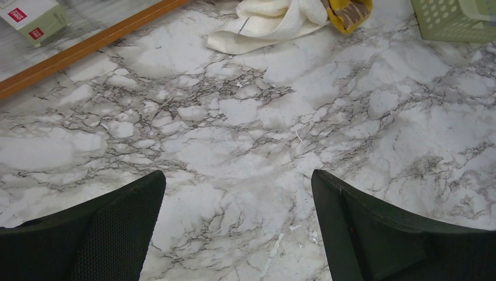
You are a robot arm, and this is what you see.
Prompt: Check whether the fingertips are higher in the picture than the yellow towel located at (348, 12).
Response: no

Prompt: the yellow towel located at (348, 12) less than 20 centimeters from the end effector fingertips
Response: no

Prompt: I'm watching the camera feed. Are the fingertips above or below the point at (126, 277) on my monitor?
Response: above

